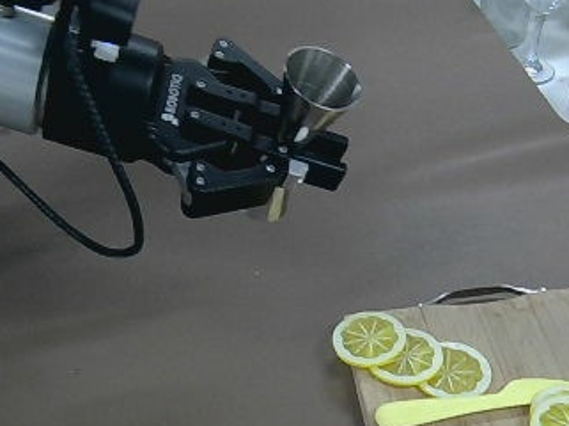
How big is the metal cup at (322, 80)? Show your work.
True size ≈ 4.8 cm
Edges: (319, 130), (325, 50)
Apparent size = √((325 − 319)² + (130 − 50)²) = 80 px
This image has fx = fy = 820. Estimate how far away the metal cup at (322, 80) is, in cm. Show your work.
Distance = focal length × true size ÷ apparent size = 820 × 4.8 ÷ 80 = 49.2 cm
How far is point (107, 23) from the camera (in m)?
0.455
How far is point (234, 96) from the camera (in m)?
0.493
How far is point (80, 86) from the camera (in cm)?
45.8
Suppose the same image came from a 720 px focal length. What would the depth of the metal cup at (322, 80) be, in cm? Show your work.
Distance = focal length × true size ÷ apparent size = 720 × 4.8 ÷ 80 = 43.2 cm
